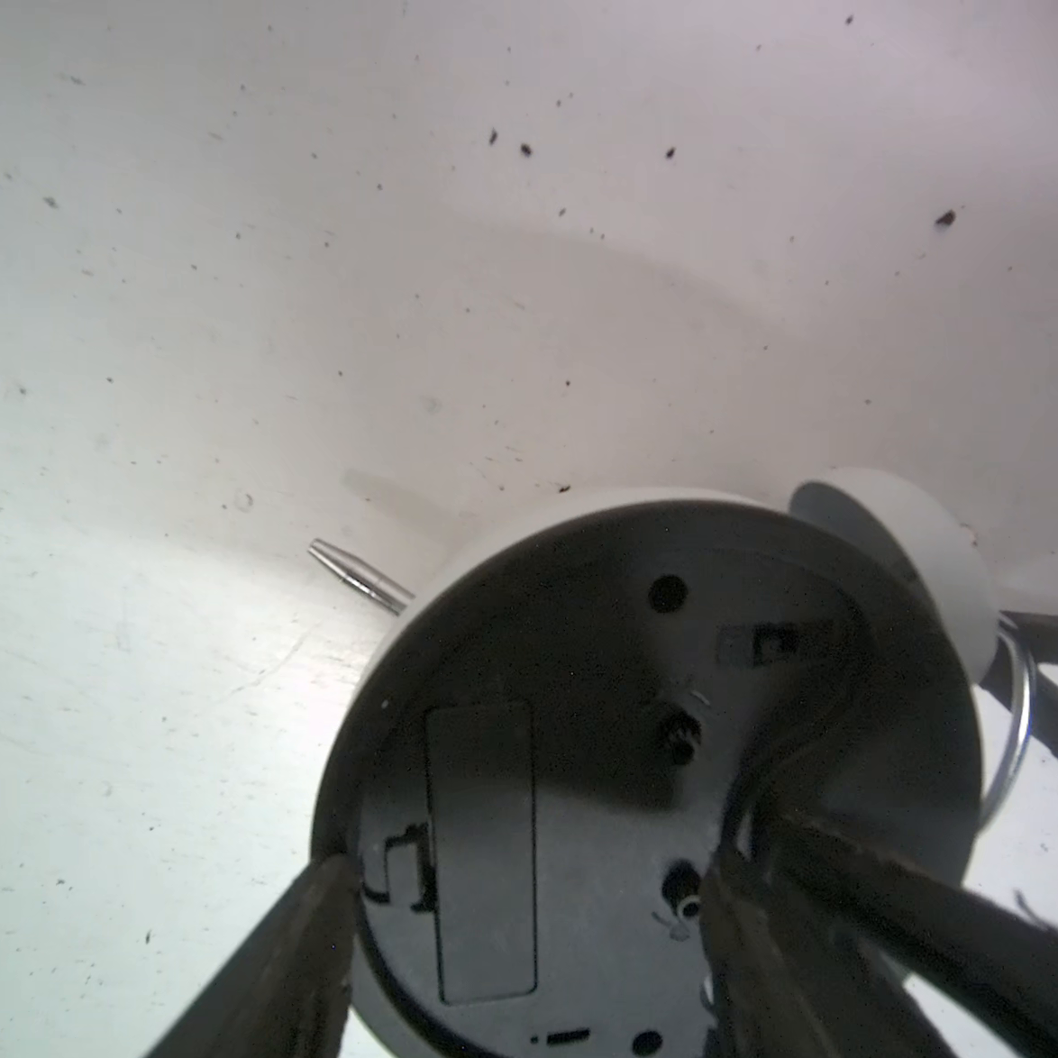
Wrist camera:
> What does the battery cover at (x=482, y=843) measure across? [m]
0.017m.
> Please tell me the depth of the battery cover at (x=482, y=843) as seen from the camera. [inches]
3.8in.
